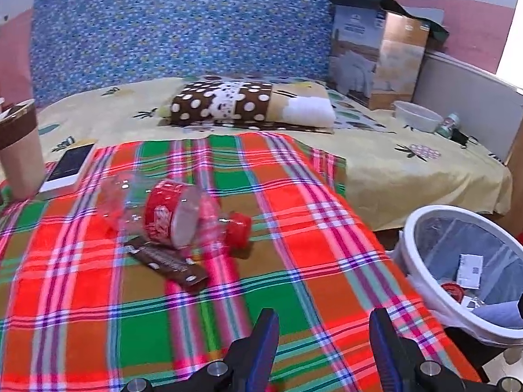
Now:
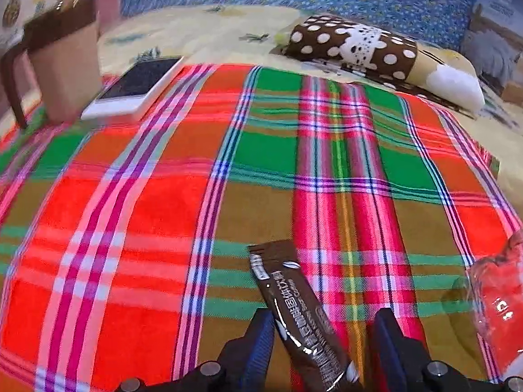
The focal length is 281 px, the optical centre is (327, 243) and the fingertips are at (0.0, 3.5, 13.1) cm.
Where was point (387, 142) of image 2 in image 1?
[221, 168]
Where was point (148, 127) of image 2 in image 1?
[83, 193]
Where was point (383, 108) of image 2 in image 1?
[222, 148]
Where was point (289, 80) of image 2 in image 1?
[162, 146]
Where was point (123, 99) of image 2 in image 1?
[64, 178]
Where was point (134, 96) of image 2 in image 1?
[71, 175]
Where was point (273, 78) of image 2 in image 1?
[152, 147]
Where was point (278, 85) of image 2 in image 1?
[155, 151]
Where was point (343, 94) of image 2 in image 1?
[194, 146]
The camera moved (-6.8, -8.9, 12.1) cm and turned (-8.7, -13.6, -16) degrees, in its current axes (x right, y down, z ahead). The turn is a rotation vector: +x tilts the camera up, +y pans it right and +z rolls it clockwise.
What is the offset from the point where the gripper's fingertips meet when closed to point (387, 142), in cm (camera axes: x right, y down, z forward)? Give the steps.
In image 1: (221, 168)
Lens distortion: too large to triangulate
Depth ≈ 21.3 cm
Right of the camera ≈ 4.9 cm
Down from the camera ≈ -8.2 cm
From the fingertips = (right, down, depth) − fingertips = (4.9, -8.2, 21.3) − (0.0, 3.5, 13.1) = (4.9, -11.7, 8.2) cm
Between the fingers? no
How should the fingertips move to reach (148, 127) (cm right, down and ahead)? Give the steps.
In image 1: (83, 193)
Lens distortion: too large to triangulate
Depth ≈ 17.3 cm
Right of the camera ≈ -14.0 cm
Down from the camera ≈ -9.1 cm
From the fingertips = (right, down, depth) − fingertips = (-14.0, -9.1, 17.3) − (0.0, 3.5, 13.1) = (-14.0, -12.6, 4.2) cm
Between the fingers? no
